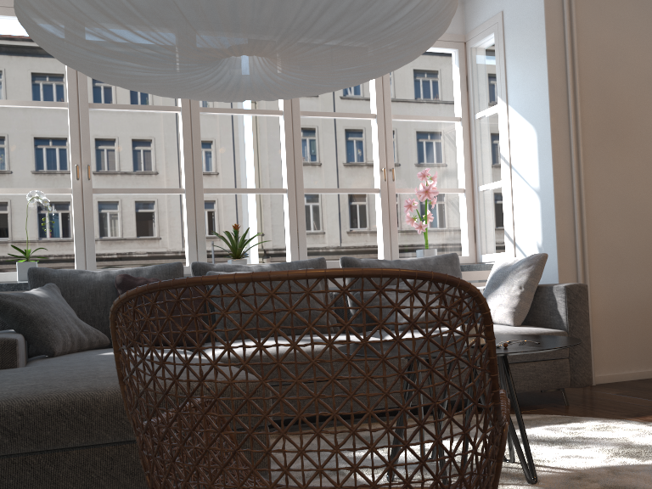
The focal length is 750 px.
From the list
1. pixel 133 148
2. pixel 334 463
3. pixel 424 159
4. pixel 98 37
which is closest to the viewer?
pixel 98 37

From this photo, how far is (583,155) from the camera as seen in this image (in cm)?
476

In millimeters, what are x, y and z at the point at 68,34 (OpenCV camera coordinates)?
(-790, -643, 2345)

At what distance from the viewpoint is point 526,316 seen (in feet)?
14.2

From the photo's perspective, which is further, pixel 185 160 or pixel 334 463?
pixel 185 160

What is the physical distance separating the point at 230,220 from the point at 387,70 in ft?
183

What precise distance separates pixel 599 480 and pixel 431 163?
2085 inches

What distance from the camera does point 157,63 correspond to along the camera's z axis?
8.13 ft

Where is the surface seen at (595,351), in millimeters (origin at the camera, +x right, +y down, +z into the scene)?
(1716, 678, 4735)

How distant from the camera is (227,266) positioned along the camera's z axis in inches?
172

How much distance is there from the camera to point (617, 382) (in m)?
4.74

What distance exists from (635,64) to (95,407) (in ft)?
13.9

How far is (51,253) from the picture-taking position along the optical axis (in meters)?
58.0

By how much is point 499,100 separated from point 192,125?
83.0 inches

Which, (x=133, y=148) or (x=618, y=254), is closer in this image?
(x=618, y=254)

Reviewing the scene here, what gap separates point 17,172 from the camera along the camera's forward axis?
58191mm

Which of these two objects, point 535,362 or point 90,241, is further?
point 90,241

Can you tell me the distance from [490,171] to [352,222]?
2426 centimetres

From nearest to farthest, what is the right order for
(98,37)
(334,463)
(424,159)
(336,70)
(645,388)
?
(98,37), (336,70), (334,463), (645,388), (424,159)

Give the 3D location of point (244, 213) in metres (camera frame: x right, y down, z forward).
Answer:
(-6.24, -2.37, 58.12)

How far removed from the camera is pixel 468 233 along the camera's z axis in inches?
219

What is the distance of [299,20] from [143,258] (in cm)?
5776

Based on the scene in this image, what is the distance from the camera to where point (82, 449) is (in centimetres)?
222
